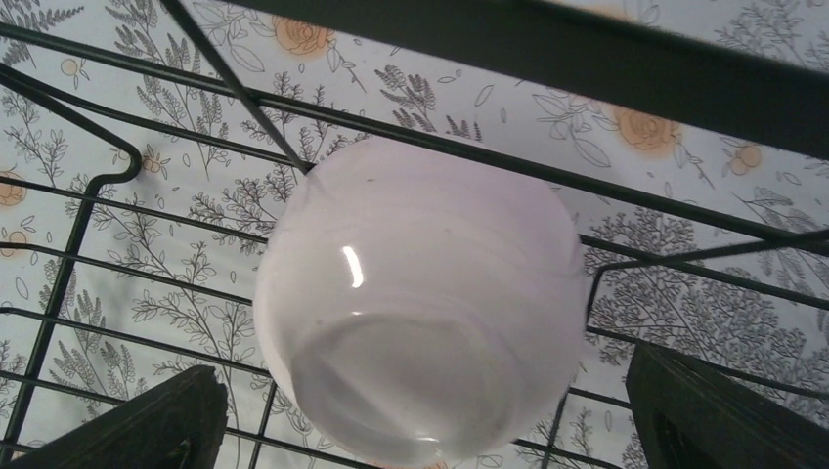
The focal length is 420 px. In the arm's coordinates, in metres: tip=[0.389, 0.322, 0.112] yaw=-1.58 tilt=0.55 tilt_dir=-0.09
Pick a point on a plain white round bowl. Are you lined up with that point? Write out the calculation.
Plain white round bowl: pixel (421, 298)
Where the gripper would land: (423, 378)
Error right in the image ≈ 0.000 m
Error up in the image ≈ 0.020 m
Image right, in the arm's axes = (cos(yaw), sin(yaw)) = (cos(-1.58), sin(-1.58)) = (-0.009, -1.000)
Image up, in the arm's axes = (-sin(yaw), cos(yaw)) = (1.000, -0.009)
Move = error right · image right + error up · image up = 0.000 · (-0.009, -1.000) + 0.020 · (1.000, -0.009) = (0.020, 0.000) m
Target = tip + move = (0.389, 0.322) + (0.020, 0.000) = (0.409, 0.322) m
Distance to move = √(0.020² + 0.000²) = 0.02000 m
Lined up (within 0.02 m)? 0.02000 ≥ 0.02, so no
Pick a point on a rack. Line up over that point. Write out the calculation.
Rack: pixel (715, 72)
Where the gripper would land: (423, 378)
Error right in the image ≈ 0.033 m
Error up in the image ≈ 0.047 m
Image right, in the arm's axes = (cos(yaw), sin(yaw)) = (cos(-1.58), sin(-1.58)) = (-0.009, -1.000)
Image up, in the arm's axes = (-sin(yaw), cos(yaw)) = (1.000, -0.009)
Move = error right · image right + error up · image up = 0.033 · (-0.009, -1.000) + 0.047 · (1.000, -0.009) = (0.047, -0.033) m
Target = tip + move = (0.389, 0.322) + (0.047, -0.033) = (0.436, 0.289) m
Distance to move = √(0.047² + (-0.033)²) = 0.057 m
Lined up before moving (within 0.02 m)? 0.057 ≥ 0.02, so no
